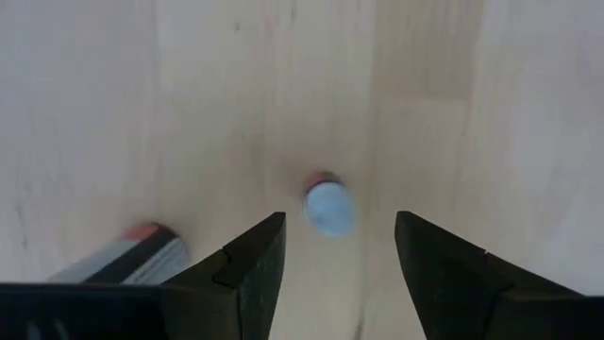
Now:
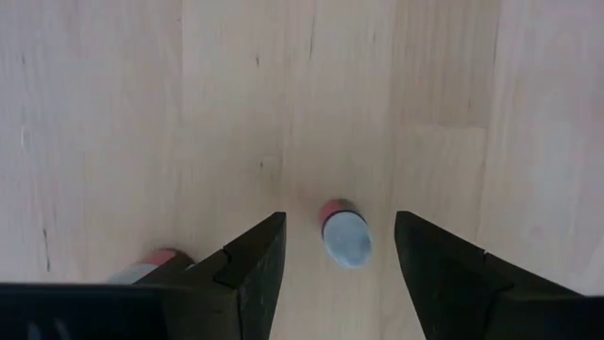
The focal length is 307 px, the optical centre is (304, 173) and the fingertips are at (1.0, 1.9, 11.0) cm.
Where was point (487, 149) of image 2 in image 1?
[466, 122]
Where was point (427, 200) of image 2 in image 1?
[407, 172]
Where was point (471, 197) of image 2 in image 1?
[449, 169]
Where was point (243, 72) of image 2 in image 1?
[224, 44]
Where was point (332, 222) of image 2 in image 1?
[315, 193]
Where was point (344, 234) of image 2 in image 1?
[327, 204]
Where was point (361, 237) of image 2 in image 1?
[344, 206]
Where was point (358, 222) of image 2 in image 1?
[340, 192]
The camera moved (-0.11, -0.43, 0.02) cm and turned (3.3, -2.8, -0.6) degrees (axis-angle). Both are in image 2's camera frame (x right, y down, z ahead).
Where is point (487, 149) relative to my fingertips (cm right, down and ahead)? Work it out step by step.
Match in image 1: (466, 122)
Lens distortion: small
With the camera's turn undone = (466, 122) rotated by (-3.3, 2.8, 0.6) degrees = (485, 141)
Parallax in y = 141 − 149 = -8 px, too small to triangulate
Depth ≈ 14.2 cm
Right of the camera = (x − centre x) × depth / focal length = (487 − 304) × 14.2 / 307 = 8.5 cm
Down from the camera = (y − centre y) × depth / focal length = (149 − 173) × 14.2 / 307 = -1.1 cm
From the fingertips = (right, down, depth) − fingertips = (8.5, -1.1, 14.2) − (1.0, 1.9, 11.0) = (7.5, -3.0, 3.2) cm
If I closed now, would that point be between the fingertips? no
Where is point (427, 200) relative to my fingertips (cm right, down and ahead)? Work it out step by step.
Match in image 1: (407, 172)
Lens distortion: small
With the camera's turn undone = (407, 172) rotated by (-3.3, 2.8, 0.6) degrees = (424, 191)
Parallax in y = 191 − 200 = -9 px, too small to triangulate
Depth ≈ 14.4 cm
Right of the camera = (x − centre x) × depth / focal length = (427 − 304) × 14.4 / 307 = 5.8 cm
Down from the camera = (y − centre y) × depth / focal length = (200 − 173) × 14.4 / 307 = 1.3 cm
From the fingertips = (right, down, depth) − fingertips = (5.8, 1.3, 14.4) − (1.0, 1.9, 11.0) = (4.8, -0.6, 3.4) cm
If I closed now, would that point be between the fingertips? no
